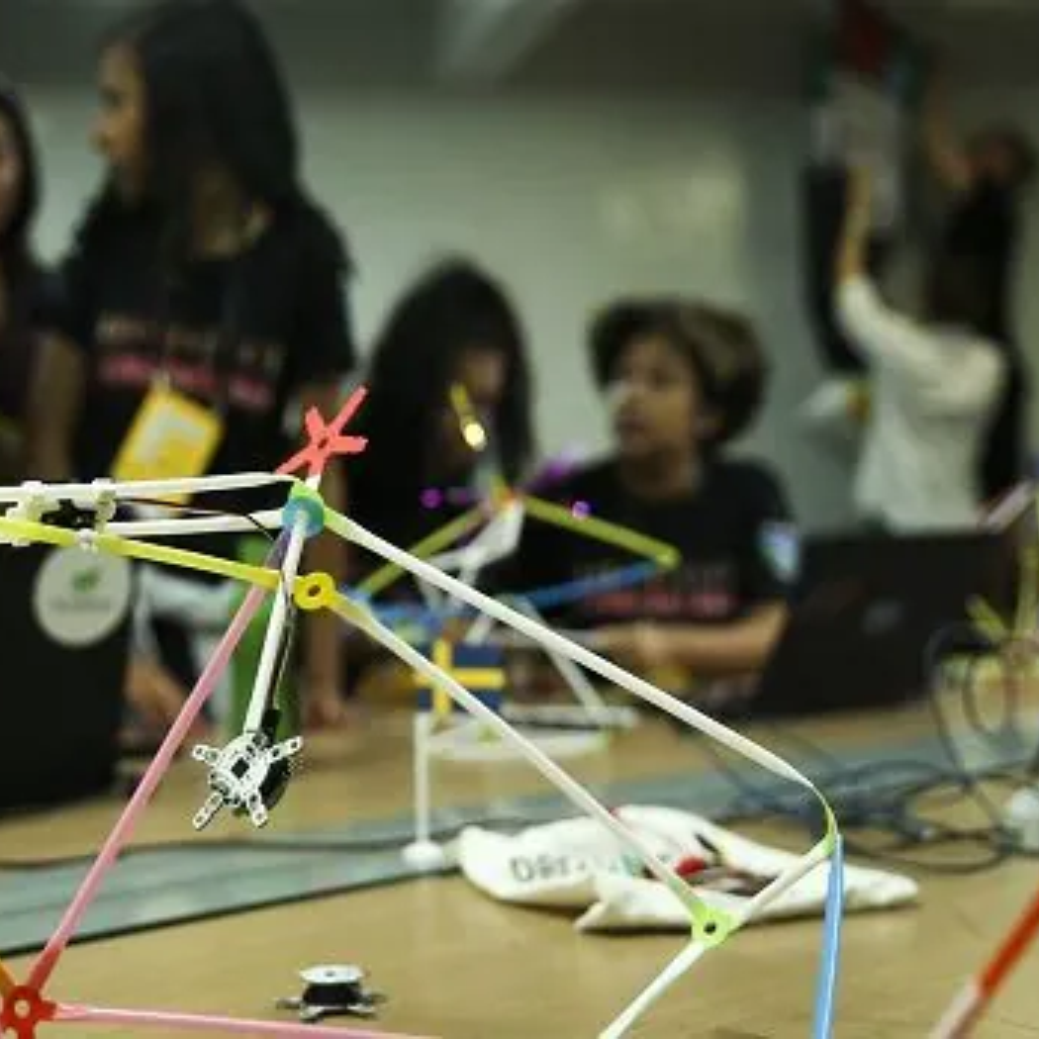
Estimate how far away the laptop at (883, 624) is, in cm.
145.1
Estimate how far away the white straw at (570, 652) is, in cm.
61.2
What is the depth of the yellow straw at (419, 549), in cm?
120.6
